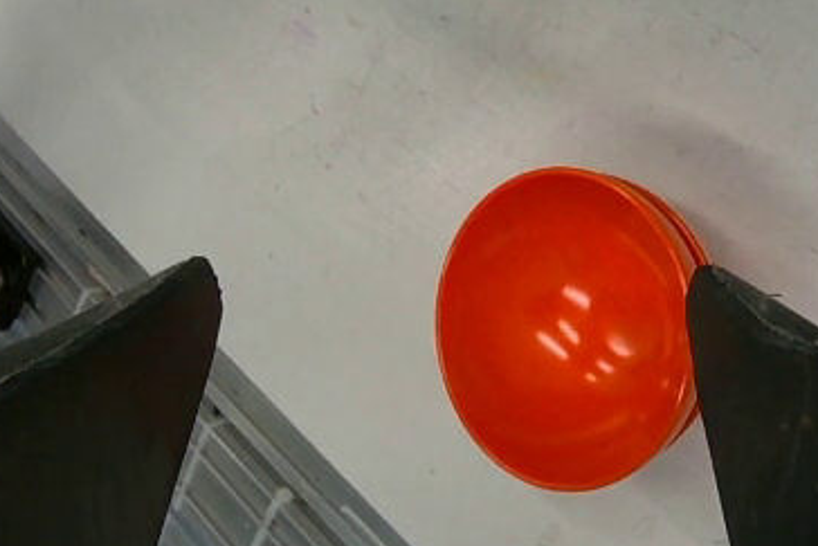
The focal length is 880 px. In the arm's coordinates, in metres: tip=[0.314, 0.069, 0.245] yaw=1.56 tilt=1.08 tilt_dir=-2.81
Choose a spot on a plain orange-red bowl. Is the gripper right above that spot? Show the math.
Plain orange-red bowl: at (565, 360)
Where the gripper would land: (787, 280)
Gap right in the picture ≈ -0.070 m
Gap up in the picture ≈ -0.030 m
Picture right, in the arm's axes = (cos(yaw), sin(yaw)) = (cos(1.56), sin(1.56)) = (0.011, 1.000)
Picture up, in the arm's axes = (-sin(yaw), cos(yaw)) = (-1.000, 0.011)
Move = gap right × picture right + gap up × picture up = -0.070 × (0.011, 1.000) + (-0.030) × (-1.000, 0.011) = (0.029, -0.070) m
New position = tip + move = (0.314, 0.069) + (0.029, -0.070) = (0.343, -0.001) m
Distance to move = √(0.029² + (-0.070)²) = 0.076 m
Lined up (within 0.02 m)? 0.076 ≥ 0.02, so no
